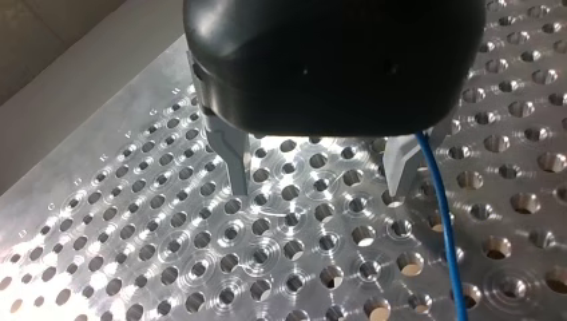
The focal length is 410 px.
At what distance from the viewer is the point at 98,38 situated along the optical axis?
2.103 m

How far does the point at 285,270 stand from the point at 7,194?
20.4 cm

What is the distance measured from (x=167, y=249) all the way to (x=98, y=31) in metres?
2.317

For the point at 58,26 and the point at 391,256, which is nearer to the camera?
the point at 391,256

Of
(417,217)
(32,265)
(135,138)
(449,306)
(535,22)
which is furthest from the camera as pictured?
(135,138)

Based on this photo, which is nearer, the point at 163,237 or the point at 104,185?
the point at 163,237

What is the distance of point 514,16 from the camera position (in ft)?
0.644

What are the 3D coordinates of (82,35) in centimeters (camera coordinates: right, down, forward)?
(-109.9, -73.5, 217.7)

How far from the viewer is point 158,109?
25.6cm

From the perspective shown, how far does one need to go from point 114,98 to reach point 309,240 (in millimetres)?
192

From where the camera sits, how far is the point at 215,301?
0.162 metres

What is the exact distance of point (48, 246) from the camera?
21.5 centimetres

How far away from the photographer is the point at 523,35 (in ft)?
0.617

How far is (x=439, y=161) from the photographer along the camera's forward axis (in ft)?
0.539

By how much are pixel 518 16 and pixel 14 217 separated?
11.60 inches

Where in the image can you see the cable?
(440, 201)

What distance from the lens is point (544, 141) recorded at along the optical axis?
0.504 feet

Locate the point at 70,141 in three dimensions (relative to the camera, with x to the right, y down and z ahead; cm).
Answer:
(-14.4, -2.1, 26.9)
